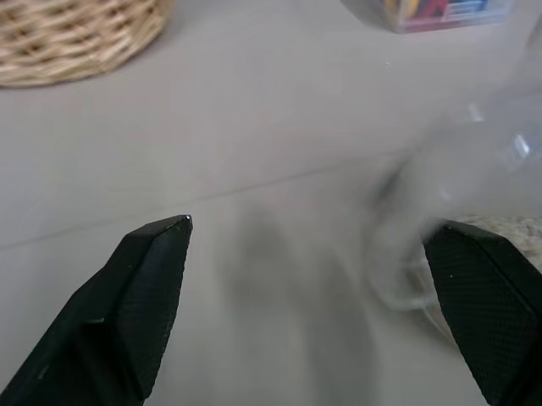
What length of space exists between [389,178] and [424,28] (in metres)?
0.17

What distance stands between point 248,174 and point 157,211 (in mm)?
47

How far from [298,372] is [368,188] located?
8.9cm

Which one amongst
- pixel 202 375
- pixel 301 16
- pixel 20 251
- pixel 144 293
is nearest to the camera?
pixel 144 293

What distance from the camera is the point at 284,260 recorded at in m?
0.14

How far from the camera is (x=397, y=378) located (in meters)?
0.11

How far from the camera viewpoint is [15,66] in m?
0.20

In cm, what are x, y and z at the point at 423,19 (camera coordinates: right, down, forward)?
(11.9, -14.5, 25.9)

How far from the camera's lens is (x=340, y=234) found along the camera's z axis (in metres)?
0.14

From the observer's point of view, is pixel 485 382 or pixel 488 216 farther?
pixel 488 216

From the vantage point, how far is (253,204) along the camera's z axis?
156 mm

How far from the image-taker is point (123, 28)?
0.21 meters

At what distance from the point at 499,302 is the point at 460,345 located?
0.063ft

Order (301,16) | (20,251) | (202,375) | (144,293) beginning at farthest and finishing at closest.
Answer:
(301,16), (20,251), (202,375), (144,293)

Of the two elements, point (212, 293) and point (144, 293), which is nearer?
point (144, 293)

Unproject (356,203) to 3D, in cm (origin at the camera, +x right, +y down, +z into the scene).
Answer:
(3.9, -0.1, 15.5)

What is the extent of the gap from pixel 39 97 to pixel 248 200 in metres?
0.16

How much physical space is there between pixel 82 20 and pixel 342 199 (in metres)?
0.18

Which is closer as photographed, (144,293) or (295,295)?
(144,293)

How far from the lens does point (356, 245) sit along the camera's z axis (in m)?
0.14

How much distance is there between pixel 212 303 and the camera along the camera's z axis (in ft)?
0.41

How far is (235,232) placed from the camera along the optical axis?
0.15 metres

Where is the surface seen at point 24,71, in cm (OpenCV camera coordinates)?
(-15.2, -8.3, 20.4)
